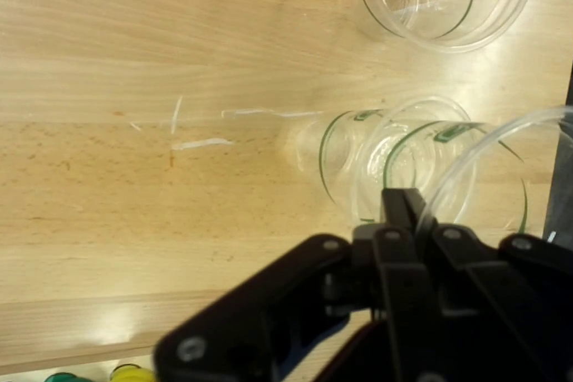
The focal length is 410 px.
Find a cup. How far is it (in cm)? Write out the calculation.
Position in the image: (450, 25)
Endpoints: (358, 26), (509, 26)
Span in pixels = 509 - 358 = 151 px
Real span ≈ 12.6 cm
Depth = focal length * real span / span in pixels = 410 * 12.6 / 151 = 34.2 cm
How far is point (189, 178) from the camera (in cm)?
31.0
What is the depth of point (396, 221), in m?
0.138
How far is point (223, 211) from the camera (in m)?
0.321
